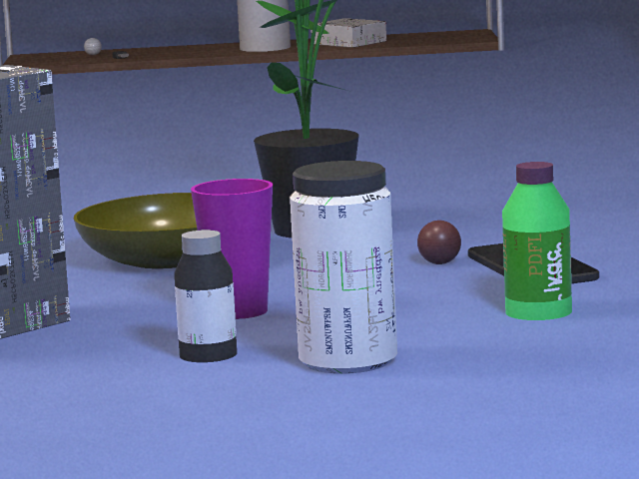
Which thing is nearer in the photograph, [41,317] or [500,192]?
[41,317]

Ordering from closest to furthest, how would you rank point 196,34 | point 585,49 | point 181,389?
point 181,389 < point 585,49 < point 196,34

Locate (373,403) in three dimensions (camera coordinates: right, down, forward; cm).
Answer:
(3.9, 11.8, 161.3)

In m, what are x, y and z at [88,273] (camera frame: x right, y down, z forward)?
(-0.212, 0.032, 2.058)

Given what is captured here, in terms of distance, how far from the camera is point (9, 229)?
183.5cm

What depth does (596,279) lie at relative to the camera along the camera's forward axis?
1937 mm

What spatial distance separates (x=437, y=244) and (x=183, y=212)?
0.290m

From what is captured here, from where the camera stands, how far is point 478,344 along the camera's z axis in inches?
69.03

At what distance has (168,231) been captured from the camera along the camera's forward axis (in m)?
2.007

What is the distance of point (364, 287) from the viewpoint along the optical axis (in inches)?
65.93

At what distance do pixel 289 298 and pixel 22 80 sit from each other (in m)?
0.300

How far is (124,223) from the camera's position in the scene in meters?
2.152

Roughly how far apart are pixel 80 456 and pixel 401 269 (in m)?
0.553

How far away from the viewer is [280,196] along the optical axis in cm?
215.2

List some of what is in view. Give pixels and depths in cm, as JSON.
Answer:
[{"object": "bottle", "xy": [536, 246], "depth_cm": 180.3}, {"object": "cup", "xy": [240, 235], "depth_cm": 184.7}]

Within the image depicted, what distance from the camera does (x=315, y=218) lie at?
1665 mm

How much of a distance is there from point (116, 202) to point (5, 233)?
0.327 meters
